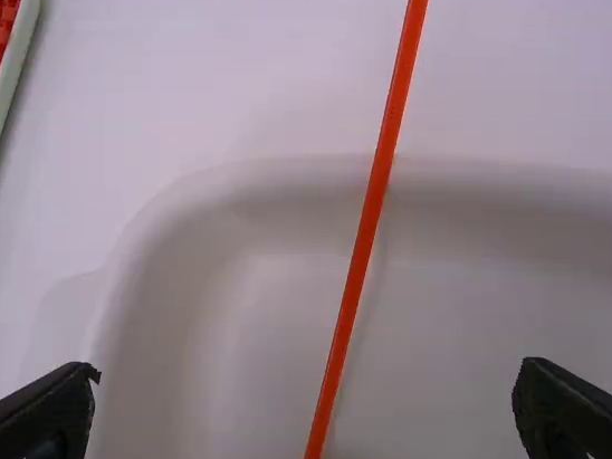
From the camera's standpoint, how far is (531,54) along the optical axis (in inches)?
6.24

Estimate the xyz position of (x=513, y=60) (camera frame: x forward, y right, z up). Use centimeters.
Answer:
(16.0, 7.6, 6.2)

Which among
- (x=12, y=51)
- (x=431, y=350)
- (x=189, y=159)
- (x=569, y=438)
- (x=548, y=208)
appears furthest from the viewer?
(x=12, y=51)

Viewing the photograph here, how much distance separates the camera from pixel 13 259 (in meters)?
0.209

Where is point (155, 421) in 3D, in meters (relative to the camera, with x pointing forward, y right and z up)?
(0.151, -0.052, -0.067)

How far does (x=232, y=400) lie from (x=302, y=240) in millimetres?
63

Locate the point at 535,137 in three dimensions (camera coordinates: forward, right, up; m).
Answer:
(0.151, 0.080, 0.032)

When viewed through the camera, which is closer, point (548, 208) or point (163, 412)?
point (548, 208)

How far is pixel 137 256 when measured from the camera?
14.1 cm

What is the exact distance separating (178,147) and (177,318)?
0.261ft

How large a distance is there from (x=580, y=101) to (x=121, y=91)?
199 millimetres

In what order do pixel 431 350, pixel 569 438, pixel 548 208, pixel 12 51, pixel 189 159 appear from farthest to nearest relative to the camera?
pixel 12 51 → pixel 189 159 → pixel 431 350 → pixel 548 208 → pixel 569 438

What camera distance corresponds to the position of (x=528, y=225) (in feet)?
0.424

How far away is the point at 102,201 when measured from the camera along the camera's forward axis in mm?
201

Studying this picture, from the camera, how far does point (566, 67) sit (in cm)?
15.4

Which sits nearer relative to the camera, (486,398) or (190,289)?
(486,398)

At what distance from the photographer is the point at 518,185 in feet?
0.386

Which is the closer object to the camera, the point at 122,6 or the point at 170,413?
the point at 170,413

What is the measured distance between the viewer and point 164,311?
0.152 m

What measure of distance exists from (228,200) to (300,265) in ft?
0.126

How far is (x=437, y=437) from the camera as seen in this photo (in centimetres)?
13.7

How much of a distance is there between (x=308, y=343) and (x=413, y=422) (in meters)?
0.043

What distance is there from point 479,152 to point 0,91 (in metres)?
0.235
